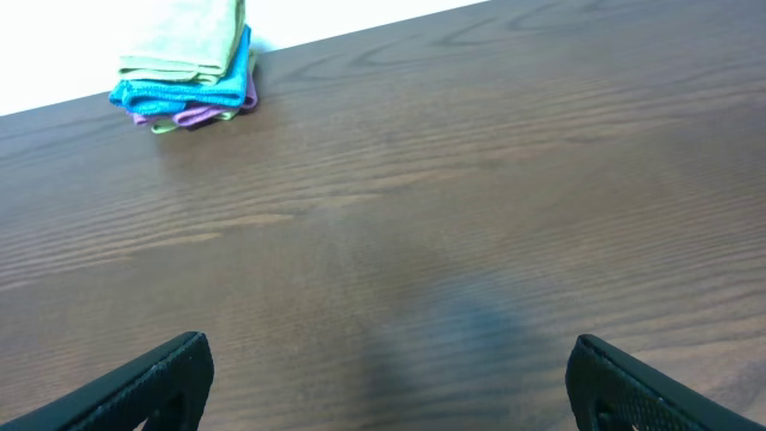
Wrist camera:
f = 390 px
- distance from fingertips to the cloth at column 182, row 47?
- Approximately 0.40 m.
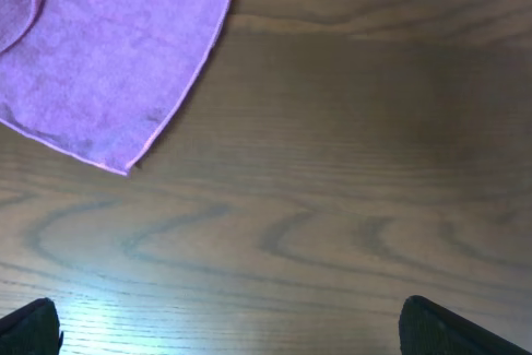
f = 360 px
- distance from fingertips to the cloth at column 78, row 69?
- Approximately 0.35 m.
